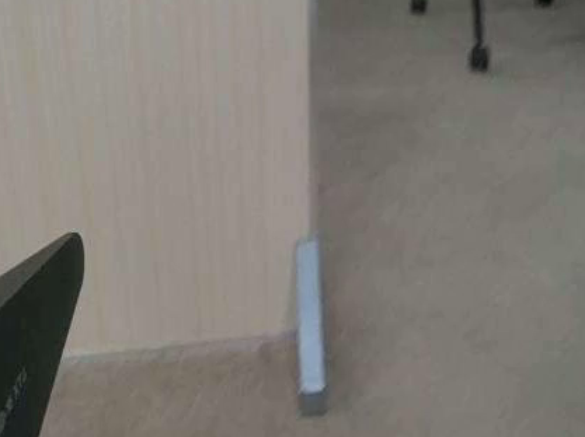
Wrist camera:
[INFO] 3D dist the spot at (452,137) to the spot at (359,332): 24in
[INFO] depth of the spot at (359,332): 37in
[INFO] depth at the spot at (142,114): 32in
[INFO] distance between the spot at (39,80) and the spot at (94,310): 9in
